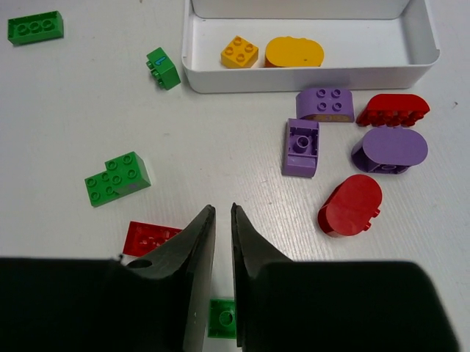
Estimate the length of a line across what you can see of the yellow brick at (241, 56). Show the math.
True size ≈ 3.5 cm
Edge pixels: (226, 47), (252, 63)
Size in pixels = √((252 − 226)² + (63 − 47)²) = 31 px
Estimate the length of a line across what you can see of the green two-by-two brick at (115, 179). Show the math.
True size ≈ 3.9 cm
Edge pixels: (108, 160), (122, 196)
Size in pixels = √((122 − 108)² + (196 − 160)²) = 39 px
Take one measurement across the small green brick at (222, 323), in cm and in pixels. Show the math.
True size ≈ 3.1 cm
Edge pixels: (222, 300), (222, 337)
Size in pixels = 337 − 300 = 37 px
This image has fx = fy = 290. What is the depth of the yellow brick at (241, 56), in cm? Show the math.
Depth = focal length × true size / size in pixels = 290 × 3.5 / 31 = 32.7 cm
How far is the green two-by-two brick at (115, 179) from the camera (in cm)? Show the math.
Depth = focal length × true size / size in pixels = 290 × 3.9 / 39 = 29.0 cm
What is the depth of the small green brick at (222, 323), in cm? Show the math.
Depth = focal length × true size / size in pixels = 290 × 3.1 / 37 = 24.3 cm
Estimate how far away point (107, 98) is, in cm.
34.0
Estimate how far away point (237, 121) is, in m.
0.33
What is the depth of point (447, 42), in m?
0.34
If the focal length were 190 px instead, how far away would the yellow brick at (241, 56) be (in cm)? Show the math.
Depth = focal length × true size / size in pixels = 190 × 3.5 / 31 = 21.5 cm
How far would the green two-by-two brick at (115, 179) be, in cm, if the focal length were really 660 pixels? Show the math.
Depth = focal length × true size / size in pixels = 660 × 3.9 / 39 = 66.0 cm
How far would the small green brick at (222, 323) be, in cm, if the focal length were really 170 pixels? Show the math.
Depth = focal length × true size / size in pixels = 170 × 3.1 / 37 = 14.2 cm
